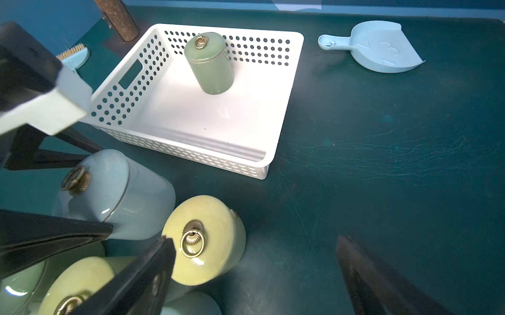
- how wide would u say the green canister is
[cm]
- 7.5 cm.
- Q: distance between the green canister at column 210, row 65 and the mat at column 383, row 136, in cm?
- 33.5 cm.
